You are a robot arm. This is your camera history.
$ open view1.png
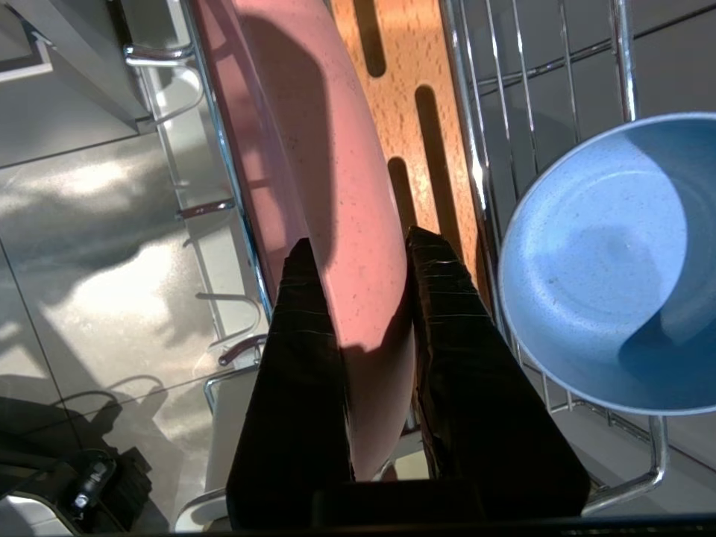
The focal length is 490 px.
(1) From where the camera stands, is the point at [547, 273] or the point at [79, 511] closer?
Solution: The point at [547, 273], I think.
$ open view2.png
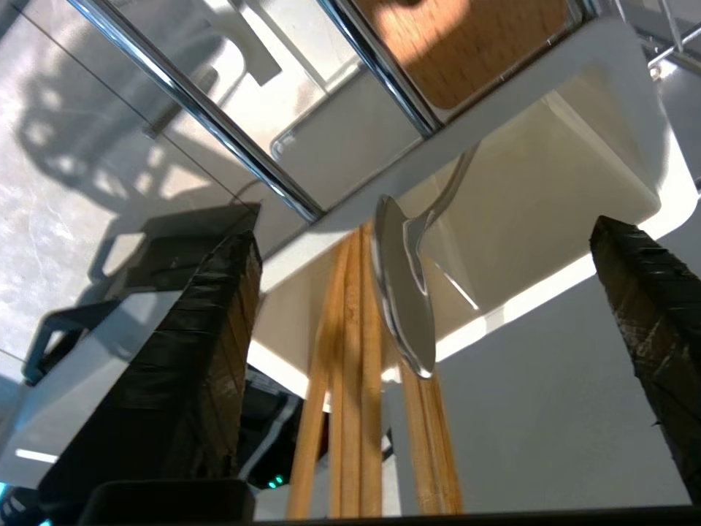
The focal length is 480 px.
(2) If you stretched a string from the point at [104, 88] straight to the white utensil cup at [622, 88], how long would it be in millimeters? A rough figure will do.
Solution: They're about 728 mm apart.
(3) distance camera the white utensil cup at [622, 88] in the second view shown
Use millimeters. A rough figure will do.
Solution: Approximately 139 mm.
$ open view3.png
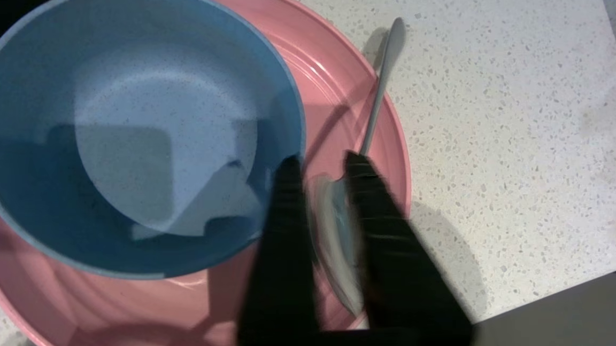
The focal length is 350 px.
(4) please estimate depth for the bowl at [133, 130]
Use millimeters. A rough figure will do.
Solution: Looks like 171 mm.
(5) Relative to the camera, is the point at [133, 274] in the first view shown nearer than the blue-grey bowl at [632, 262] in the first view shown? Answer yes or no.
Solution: no
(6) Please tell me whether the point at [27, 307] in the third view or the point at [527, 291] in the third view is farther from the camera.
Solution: The point at [527, 291] in the third view is farther.
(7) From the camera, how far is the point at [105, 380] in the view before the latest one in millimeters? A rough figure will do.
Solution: I'd estimate 690 mm.
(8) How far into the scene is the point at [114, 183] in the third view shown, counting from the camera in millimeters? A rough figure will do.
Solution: About 165 mm from the camera.
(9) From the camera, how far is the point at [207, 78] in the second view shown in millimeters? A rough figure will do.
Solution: Around 632 mm.
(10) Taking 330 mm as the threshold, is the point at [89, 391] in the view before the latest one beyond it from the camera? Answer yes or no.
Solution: yes
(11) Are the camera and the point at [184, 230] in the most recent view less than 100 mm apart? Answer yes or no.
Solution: no
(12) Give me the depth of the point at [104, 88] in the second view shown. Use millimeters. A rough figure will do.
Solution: It's roughly 695 mm from the lens.
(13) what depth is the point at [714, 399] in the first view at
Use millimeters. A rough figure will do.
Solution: 193 mm or so.
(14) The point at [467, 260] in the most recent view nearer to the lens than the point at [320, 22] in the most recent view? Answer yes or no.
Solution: no
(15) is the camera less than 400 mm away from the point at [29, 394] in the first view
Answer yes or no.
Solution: no
